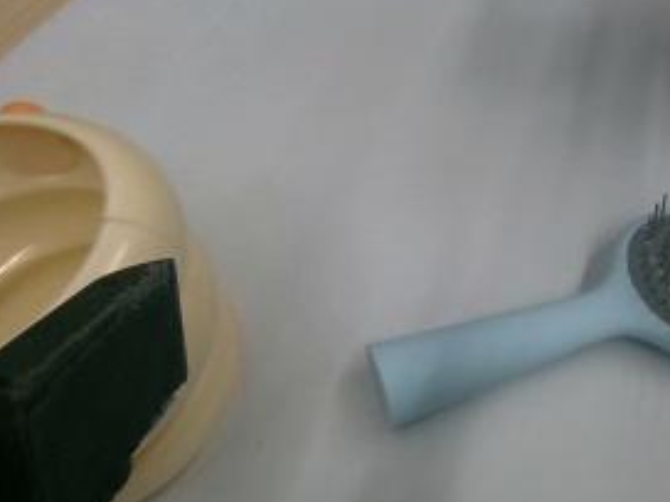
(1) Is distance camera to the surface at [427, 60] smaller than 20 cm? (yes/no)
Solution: no
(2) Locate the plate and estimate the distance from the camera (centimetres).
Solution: no plate in view
